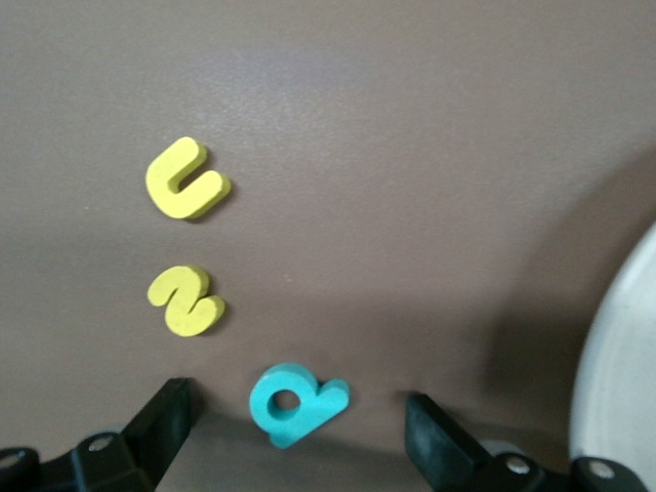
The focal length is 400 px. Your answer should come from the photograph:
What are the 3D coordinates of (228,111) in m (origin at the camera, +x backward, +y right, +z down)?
(-0.140, -0.036, -0.048)

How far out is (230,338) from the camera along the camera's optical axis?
14.3cm

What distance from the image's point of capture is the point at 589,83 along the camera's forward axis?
126mm

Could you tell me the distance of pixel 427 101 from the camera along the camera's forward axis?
132 mm

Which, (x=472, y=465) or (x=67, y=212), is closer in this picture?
(x=472, y=465)

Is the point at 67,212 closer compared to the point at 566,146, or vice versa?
the point at 566,146

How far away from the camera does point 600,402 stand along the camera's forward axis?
0.109 metres

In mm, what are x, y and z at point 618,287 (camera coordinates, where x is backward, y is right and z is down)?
(-102, 75, 10)

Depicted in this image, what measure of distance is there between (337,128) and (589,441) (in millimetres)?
119

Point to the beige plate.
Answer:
(624, 379)

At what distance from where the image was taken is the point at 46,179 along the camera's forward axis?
0.149m

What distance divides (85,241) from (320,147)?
0.095 m

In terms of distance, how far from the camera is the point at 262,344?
0.142m

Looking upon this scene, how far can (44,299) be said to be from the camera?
0.496ft

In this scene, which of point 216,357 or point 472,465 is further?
point 216,357

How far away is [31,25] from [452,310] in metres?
0.186

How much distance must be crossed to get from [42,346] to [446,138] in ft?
0.554

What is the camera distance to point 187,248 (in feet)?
0.472
